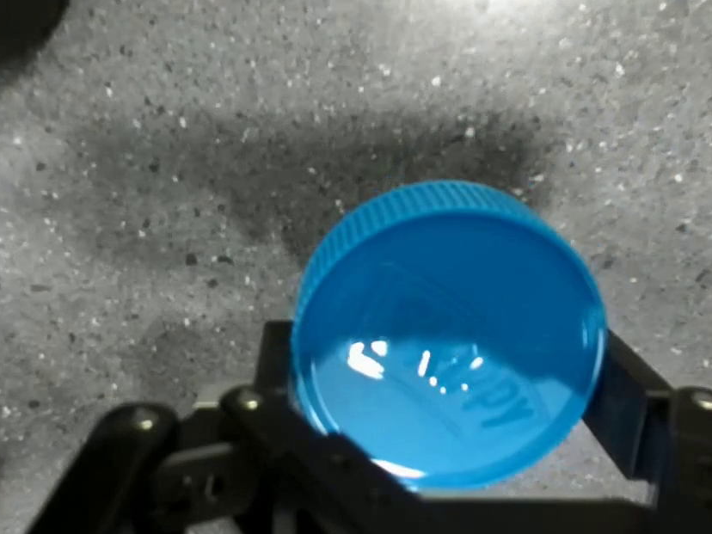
<question>Need the closer of pixel (216,270) and pixel (327,360) to the camera.
A) pixel (327,360) B) pixel (216,270)</question>
<answer>A</answer>
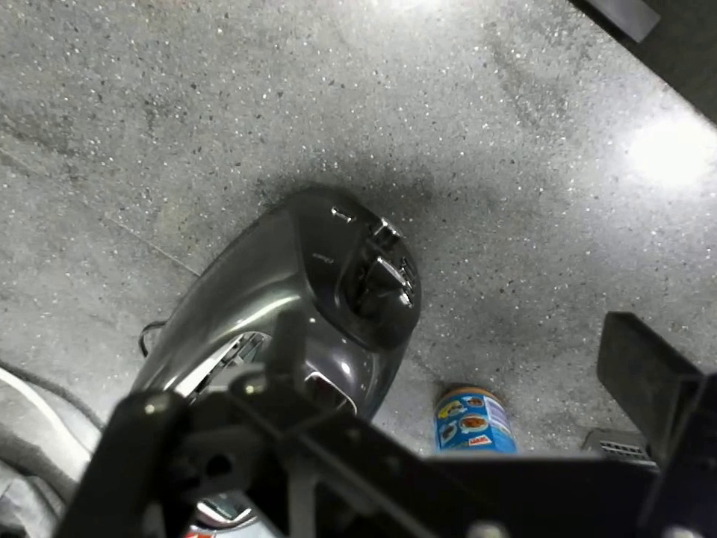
<question>Need the closer of pixel (429,311) and pixel (384,329) to the camera.
A) pixel (384,329) B) pixel (429,311)</question>
<answer>A</answer>
